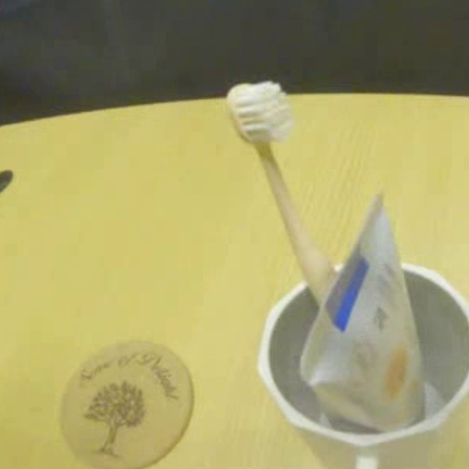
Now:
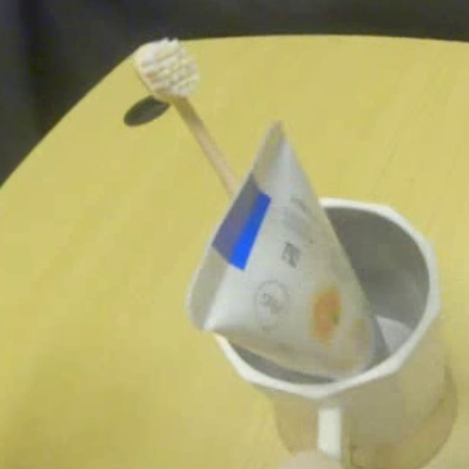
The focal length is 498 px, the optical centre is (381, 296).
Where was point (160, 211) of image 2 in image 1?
out of view
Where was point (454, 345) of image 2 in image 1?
[190, 344]
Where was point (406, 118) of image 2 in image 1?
[178, 168]
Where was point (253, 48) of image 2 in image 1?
[76, 122]
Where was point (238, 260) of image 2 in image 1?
moved
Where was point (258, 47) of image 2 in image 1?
[80, 120]
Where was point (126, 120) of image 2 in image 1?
out of view
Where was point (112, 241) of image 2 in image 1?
out of view
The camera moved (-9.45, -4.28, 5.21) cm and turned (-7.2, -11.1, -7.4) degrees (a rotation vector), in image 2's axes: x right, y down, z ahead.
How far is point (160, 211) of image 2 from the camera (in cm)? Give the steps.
Match in image 1: out of view, so can't triangulate
Depth by eye: about 32.2 cm
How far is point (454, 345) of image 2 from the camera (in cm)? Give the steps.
Match in image 1: (190, 344)
Lens distortion: too large to triangulate
Depth by eye: about 24.6 cm
